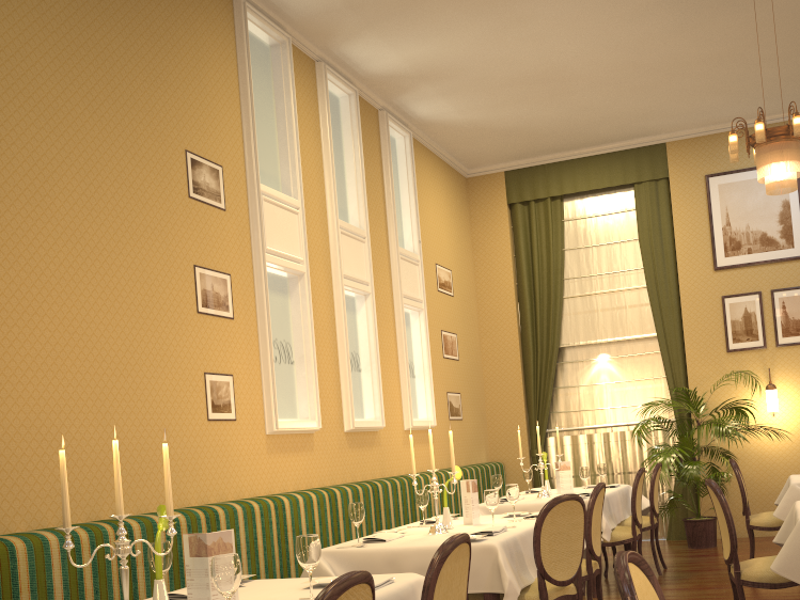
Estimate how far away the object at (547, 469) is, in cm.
826.3
